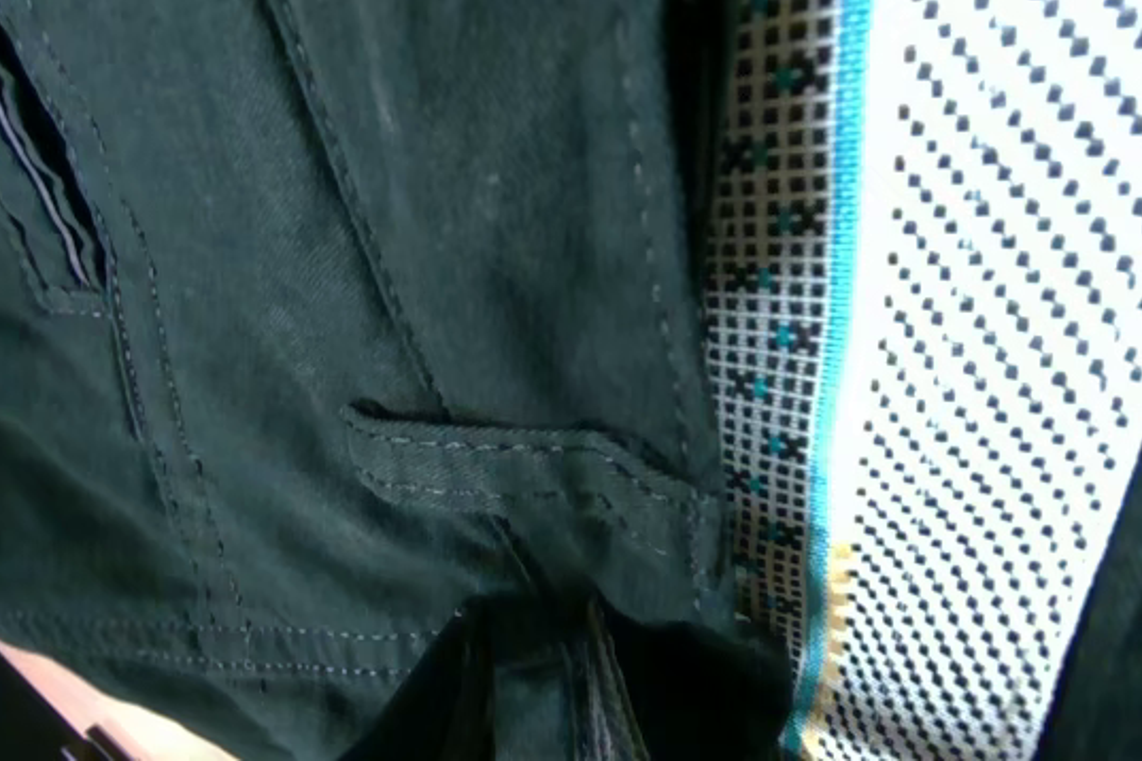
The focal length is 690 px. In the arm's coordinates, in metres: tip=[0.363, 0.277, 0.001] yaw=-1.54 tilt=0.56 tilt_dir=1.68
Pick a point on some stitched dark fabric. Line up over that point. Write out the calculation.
Stitched dark fabric: pixel (311, 430)
Spot straight below the gripper: (574, 606)
Offset right in the picture ≈ -0.050 m
Offset up in the picture ≈ 0.015 m
Picture right, in the arm's axes = (cos(yaw), sin(yaw)) = (cos(-1.54), sin(-1.54)) = (0.031, -1.000)
Picture up, in the arm's axes = (-sin(yaw), cos(yaw)) = (1.000, 0.031)
Move = offset right × picture right + offset up × picture up = -0.050 × (0.031, -1.000) + 0.015 × (1.000, 0.031) = (0.013, 0.050) m
Goal = tip + move = (0.363, 0.277) + (0.013, 0.050) = (0.376, 0.327) m
Distance to move = √(0.013² + 0.050²) = 0.052 m
Lined up already (within 0.02 m)? 0.052 ≥ 0.02, so no
